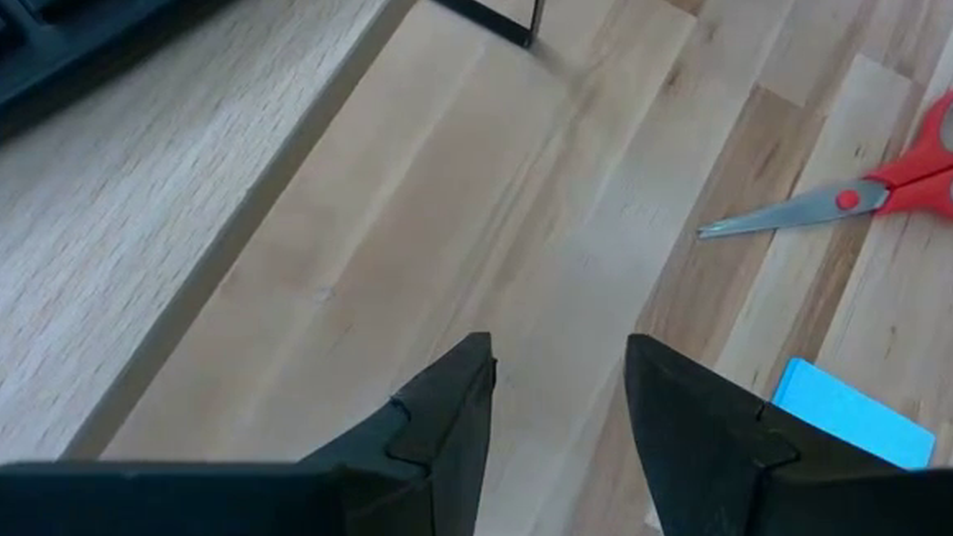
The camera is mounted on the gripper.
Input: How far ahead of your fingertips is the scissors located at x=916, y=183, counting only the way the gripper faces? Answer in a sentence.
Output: In the gripper's forward direction, the gap from the tips to the scissors located at x=916, y=183 measures 180 mm.
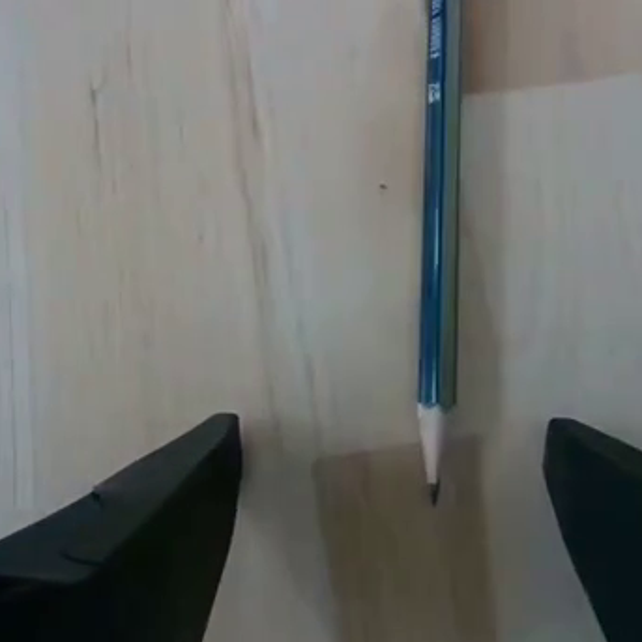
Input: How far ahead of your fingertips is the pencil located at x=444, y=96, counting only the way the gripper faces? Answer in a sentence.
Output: In the gripper's forward direction, the gap from the tips to the pencil located at x=444, y=96 measures 39 mm.
